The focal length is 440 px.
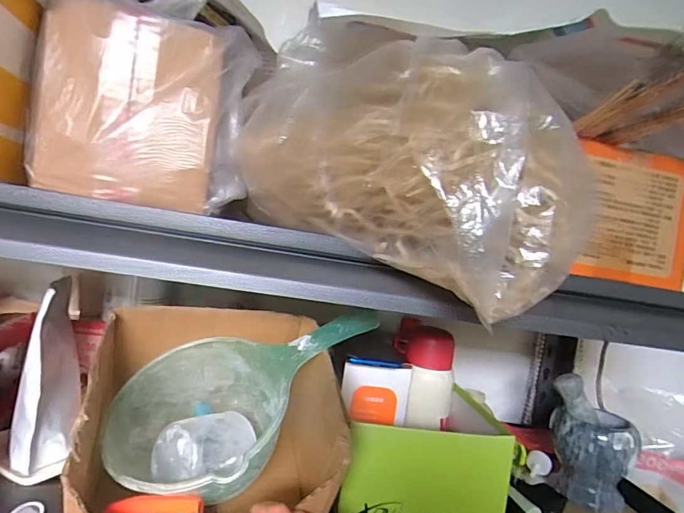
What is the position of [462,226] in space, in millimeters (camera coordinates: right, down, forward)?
(77, -19, 283)

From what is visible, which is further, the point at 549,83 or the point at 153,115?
the point at 549,83

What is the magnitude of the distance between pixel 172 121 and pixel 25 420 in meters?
0.334

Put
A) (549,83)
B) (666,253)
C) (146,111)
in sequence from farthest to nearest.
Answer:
(549,83) → (666,253) → (146,111)

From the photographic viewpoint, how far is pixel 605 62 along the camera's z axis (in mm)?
477

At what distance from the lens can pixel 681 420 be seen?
0.619 metres

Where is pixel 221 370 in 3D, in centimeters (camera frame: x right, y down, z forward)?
(-12.4, 11.8, 45.9)

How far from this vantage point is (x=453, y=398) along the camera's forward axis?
63.2cm

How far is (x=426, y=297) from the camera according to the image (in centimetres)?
37.5

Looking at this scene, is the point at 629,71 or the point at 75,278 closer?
the point at 629,71

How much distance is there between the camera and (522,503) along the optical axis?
1.638 feet

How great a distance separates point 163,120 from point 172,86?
0.124 feet

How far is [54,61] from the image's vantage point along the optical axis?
428 mm

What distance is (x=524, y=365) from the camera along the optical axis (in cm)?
73.0

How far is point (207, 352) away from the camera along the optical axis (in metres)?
0.448

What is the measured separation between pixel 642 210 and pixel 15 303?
0.795m

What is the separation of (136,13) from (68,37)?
0.068m

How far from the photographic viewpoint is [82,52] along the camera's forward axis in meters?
0.423

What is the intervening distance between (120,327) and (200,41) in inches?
11.61

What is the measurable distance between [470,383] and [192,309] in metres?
0.520

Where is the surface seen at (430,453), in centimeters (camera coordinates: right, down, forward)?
(9.1, 20.3, 45.8)

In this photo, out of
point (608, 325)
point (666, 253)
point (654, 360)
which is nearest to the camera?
point (608, 325)
